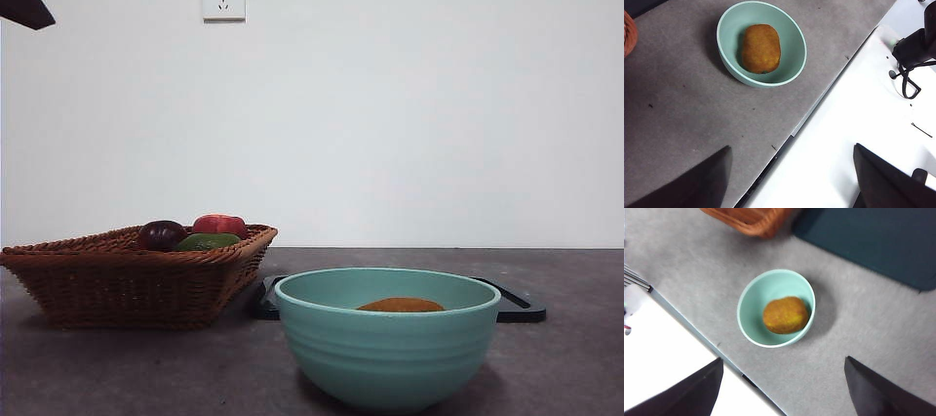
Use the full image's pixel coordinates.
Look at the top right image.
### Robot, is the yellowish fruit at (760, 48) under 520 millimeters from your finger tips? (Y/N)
Y

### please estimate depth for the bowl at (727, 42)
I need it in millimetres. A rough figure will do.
roughly 330 millimeters

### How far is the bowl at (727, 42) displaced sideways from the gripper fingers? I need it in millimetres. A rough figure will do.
left by 93 millimeters

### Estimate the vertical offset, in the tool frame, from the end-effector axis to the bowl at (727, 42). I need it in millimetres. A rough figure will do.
up by 23 millimeters

